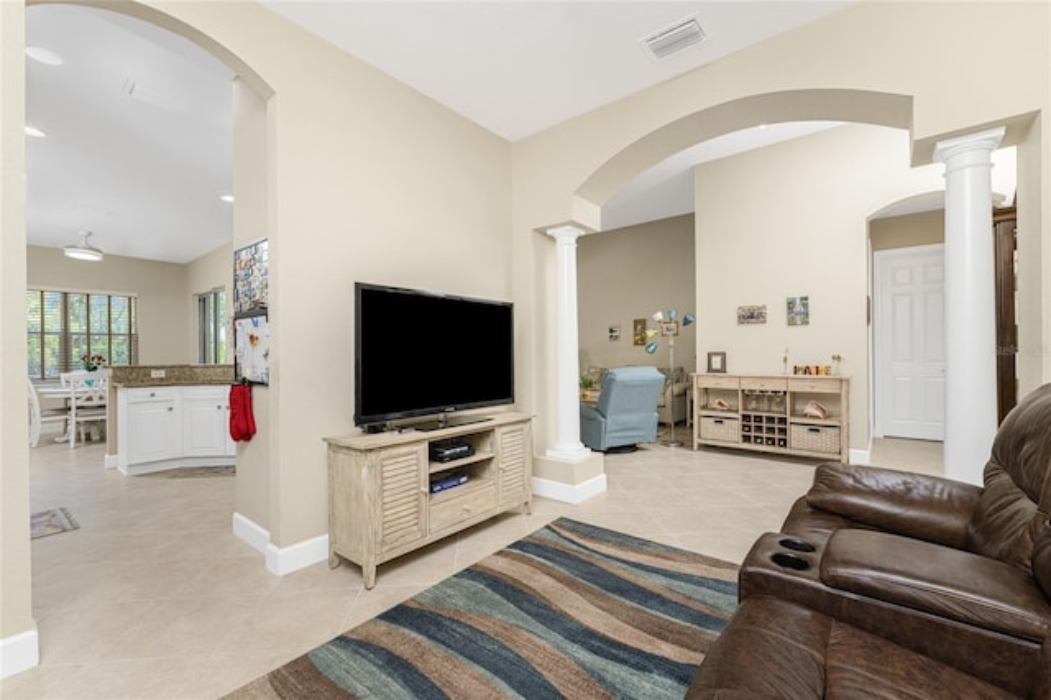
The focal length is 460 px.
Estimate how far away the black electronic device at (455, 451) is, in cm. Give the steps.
Edge pixels: (430, 456), (474, 449)
Physical size ~ 27.0 cm
Size in pixels = sqrt((474 - 430)**2 + (456 - 449)**2) = 45 px
Distance = focal length * physical size / size in pixels = 460 * 27.0 / 45 = 276.0 cm
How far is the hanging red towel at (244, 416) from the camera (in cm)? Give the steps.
Edge pixels: (237, 383), (244, 442)
Physical size ~ 35.4 cm
Size in pixels = sqrt((244 - 237)**2 + (442 - 383)**2) = 59 px
Distance = focal length * physical size / size in pixels = 460 * 35.4 / 59 = 276.0 cm
